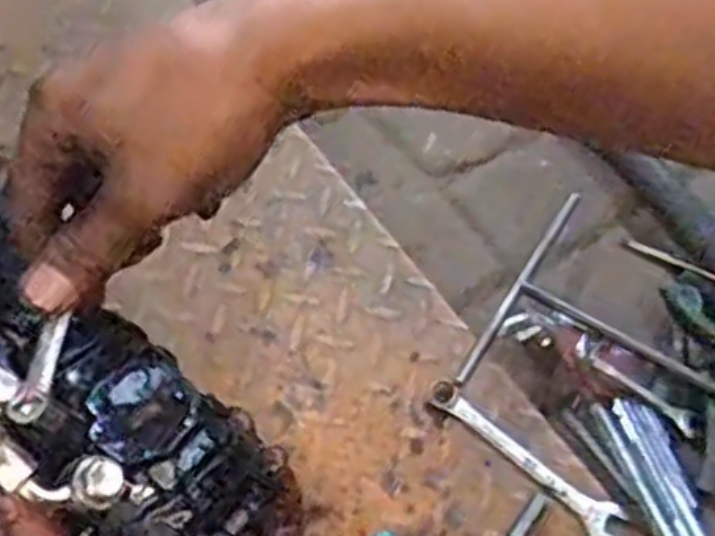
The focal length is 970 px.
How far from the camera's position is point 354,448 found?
2.259 feet

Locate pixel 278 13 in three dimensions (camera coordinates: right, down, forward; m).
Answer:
(-0.024, -0.078, 0.298)

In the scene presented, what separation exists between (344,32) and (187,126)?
0.187 ft

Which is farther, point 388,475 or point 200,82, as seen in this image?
point 388,475

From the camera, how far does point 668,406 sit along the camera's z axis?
0.67m

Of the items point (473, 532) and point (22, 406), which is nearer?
point (22, 406)

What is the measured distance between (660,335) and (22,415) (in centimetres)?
50.9

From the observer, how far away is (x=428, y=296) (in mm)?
740

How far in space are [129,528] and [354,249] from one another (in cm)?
46.6

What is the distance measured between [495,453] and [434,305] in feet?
0.40

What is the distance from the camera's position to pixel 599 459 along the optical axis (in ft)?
2.17

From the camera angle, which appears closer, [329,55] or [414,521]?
[329,55]

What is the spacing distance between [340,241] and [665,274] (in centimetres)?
25.0

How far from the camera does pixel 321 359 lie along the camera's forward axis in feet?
2.37

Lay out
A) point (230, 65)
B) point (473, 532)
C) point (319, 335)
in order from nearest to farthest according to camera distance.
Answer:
point (230, 65) → point (473, 532) → point (319, 335)

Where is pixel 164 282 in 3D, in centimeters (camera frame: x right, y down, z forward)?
(-14.9, 1.1, 75.4)

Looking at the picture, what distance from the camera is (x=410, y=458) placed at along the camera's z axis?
2.238 feet

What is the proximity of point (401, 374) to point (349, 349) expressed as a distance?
0.148 feet

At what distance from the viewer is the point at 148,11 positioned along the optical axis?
35.79 inches

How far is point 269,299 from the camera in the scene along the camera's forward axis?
755 millimetres

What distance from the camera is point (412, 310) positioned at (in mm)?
737

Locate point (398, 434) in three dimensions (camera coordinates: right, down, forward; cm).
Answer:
(2.9, 11.8, 68.8)

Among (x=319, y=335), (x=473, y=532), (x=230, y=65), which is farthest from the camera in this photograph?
(x=319, y=335)
